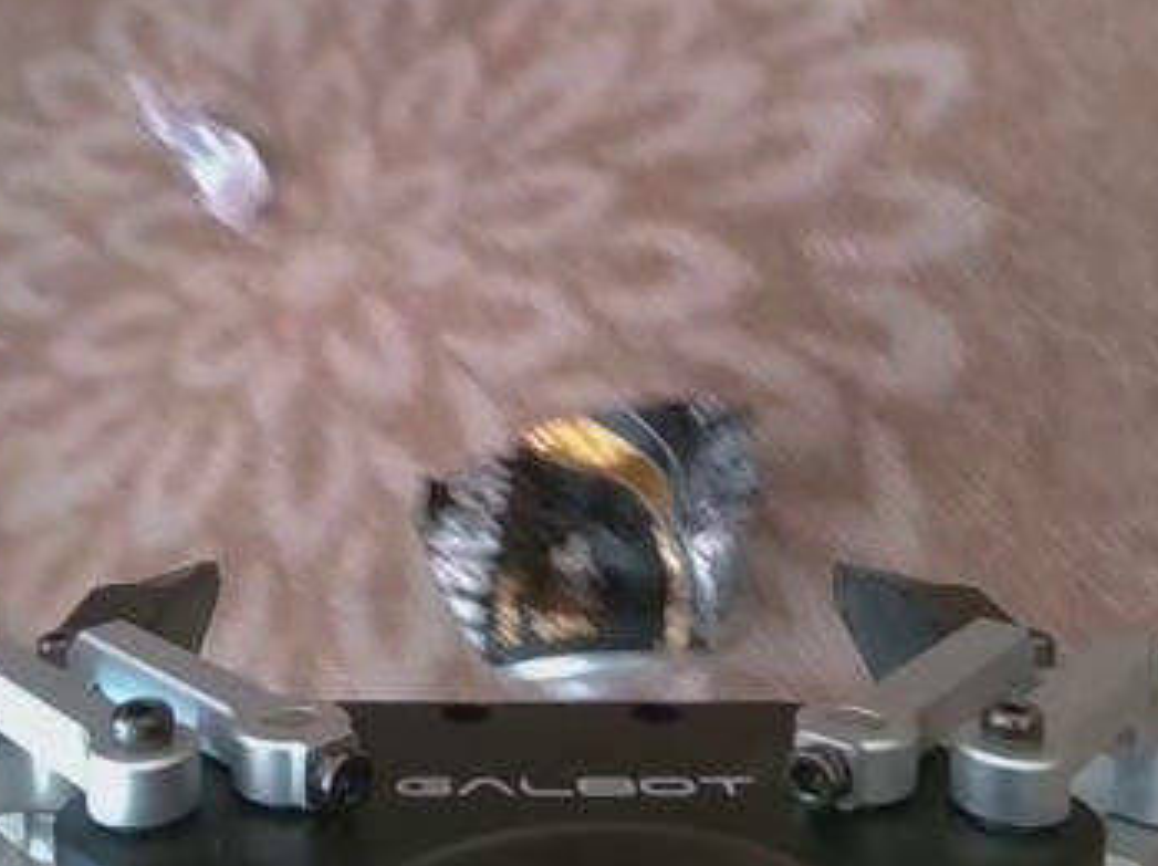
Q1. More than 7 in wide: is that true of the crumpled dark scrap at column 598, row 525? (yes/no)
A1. no

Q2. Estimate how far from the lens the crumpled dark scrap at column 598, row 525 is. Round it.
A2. roughly 33 cm

